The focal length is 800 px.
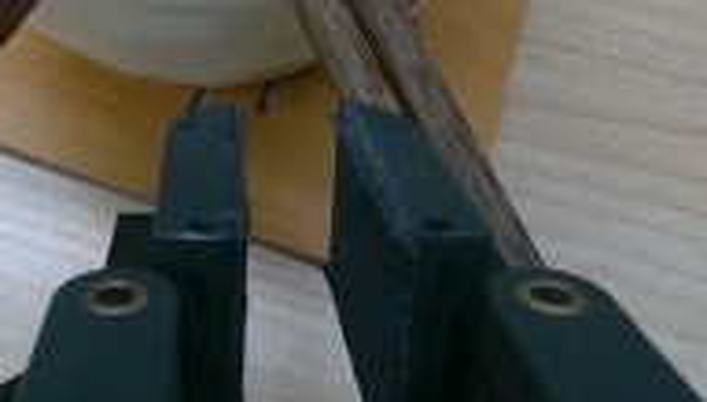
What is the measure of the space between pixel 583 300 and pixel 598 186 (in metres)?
0.12

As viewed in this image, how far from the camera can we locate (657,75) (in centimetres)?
21.0

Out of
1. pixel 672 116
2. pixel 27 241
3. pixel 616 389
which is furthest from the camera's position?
pixel 672 116

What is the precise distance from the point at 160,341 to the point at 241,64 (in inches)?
3.63

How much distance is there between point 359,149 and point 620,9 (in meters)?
0.15

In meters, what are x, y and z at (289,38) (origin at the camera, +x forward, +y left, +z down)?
(0.143, 0.012, -0.029)

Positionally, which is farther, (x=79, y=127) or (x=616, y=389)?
(x=79, y=127)

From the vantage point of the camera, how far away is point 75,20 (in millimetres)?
131

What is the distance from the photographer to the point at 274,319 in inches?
6.82

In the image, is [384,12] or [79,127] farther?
[79,127]

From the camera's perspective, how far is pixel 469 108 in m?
0.20

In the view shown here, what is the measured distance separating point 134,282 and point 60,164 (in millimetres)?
116

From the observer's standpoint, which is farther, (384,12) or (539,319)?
(384,12)

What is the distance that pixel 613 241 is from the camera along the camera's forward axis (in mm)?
191

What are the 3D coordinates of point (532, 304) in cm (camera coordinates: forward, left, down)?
(7.5, -1.5, 0.9)

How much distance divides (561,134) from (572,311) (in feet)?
0.43

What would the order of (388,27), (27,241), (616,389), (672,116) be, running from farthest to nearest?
(672,116) > (27,241) > (388,27) > (616,389)

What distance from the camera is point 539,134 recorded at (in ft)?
0.65

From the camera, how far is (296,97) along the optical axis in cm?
19.0

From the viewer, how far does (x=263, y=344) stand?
17.1cm

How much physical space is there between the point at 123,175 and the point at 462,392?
11.6cm

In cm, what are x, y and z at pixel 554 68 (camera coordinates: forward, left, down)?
(20.7, -4.9, -3.3)

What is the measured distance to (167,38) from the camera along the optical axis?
0.438 ft
